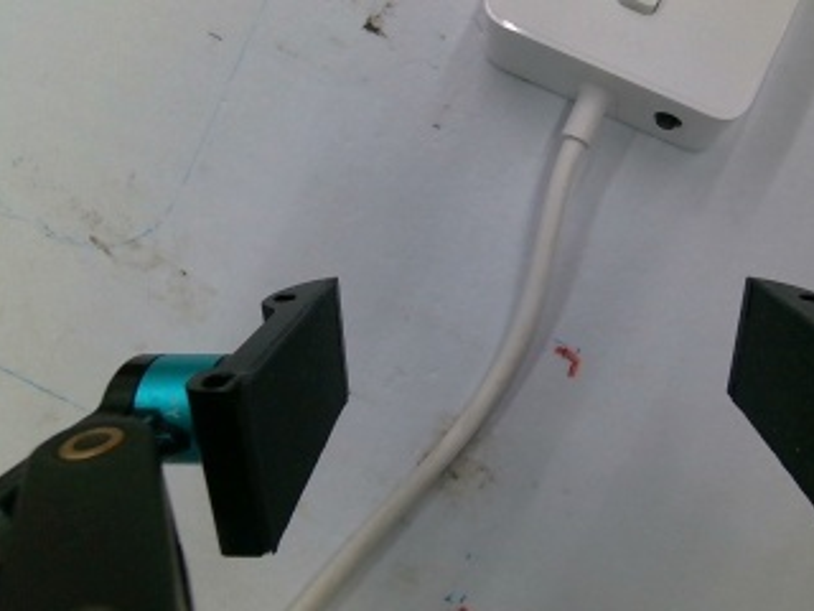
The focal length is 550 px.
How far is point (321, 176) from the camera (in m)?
0.196
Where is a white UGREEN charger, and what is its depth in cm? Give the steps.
Position in the image: (675, 54)
Edges: (512, 73), (764, 73)
Apparent size = 764 - 512 = 252 px
True size ≈ 7.9 cm
Depth = focal length * true size / apparent size = 550 * 7.9 / 252 = 17.2 cm
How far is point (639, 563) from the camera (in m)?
0.183
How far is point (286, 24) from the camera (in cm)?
19.9
